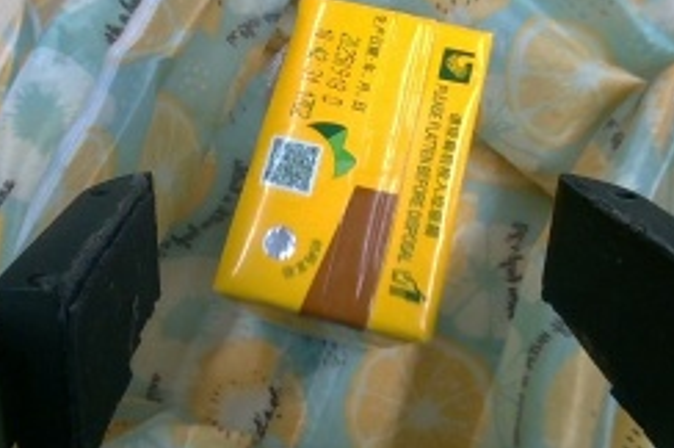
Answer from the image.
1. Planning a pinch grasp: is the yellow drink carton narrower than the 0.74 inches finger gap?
No
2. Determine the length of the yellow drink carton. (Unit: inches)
2.4 inches
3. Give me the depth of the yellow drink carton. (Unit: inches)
4.2 inches
